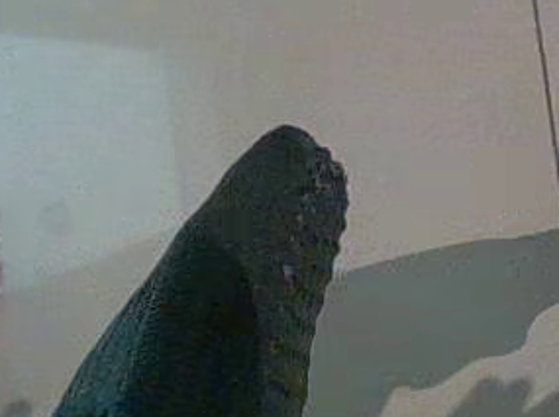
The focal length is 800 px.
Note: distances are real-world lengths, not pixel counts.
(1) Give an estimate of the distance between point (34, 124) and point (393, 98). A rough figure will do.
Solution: Around 319 millimetres
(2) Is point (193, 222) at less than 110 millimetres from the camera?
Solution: Yep
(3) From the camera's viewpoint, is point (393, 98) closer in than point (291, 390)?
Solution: Nope
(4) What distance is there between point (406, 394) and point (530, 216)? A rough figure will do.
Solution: Around 185 millimetres
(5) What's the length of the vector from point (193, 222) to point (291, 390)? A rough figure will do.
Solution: Around 20 millimetres
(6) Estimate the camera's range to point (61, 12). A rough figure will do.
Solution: Around 704 millimetres
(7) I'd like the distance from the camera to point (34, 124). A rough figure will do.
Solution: Around 734 millimetres
